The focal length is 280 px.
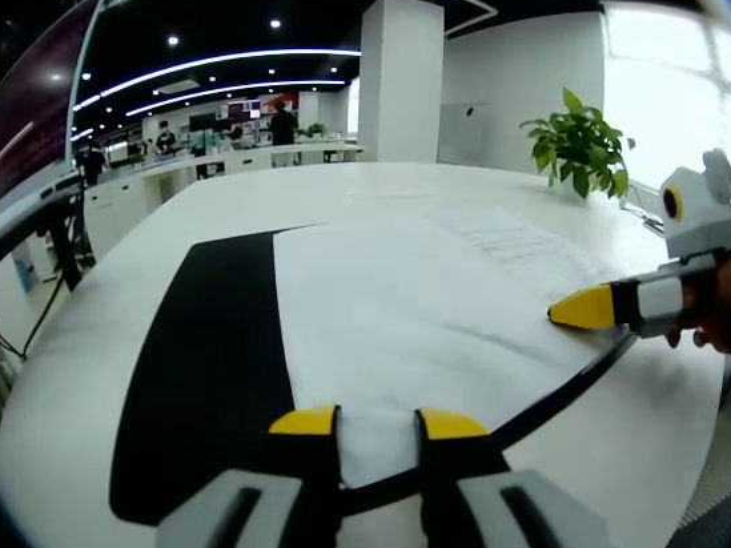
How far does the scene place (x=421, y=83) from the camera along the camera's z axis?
2388 millimetres

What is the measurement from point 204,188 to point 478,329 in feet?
2.647

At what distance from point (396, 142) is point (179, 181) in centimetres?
251.7

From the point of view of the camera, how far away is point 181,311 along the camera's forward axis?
0.613ft

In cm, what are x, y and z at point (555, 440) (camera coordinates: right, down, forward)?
(9.2, 8.2, 9.5)

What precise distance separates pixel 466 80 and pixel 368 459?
12.945 feet

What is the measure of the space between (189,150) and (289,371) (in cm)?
589.0

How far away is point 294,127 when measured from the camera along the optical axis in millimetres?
3995

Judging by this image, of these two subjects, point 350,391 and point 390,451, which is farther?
point 350,391

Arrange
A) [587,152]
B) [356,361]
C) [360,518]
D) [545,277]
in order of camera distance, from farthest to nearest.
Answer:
[587,152]
[545,277]
[356,361]
[360,518]

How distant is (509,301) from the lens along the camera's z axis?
18.9cm

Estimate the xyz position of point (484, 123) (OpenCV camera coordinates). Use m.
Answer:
(1.353, -1.773, 2.713)

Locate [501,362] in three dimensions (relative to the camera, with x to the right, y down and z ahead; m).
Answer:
(0.076, 0.049, 0.138)

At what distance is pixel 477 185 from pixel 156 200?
2.631 metres

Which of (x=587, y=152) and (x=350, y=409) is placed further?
(x=587, y=152)

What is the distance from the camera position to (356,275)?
0.230 metres

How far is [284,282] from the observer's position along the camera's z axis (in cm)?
22.6

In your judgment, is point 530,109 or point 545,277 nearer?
point 545,277

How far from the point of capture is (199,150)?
432.3cm

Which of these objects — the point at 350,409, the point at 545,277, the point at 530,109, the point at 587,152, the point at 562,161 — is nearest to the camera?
the point at 350,409

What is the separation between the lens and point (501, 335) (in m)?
0.157

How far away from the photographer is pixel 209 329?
6.75 inches

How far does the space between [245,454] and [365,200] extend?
1.435ft
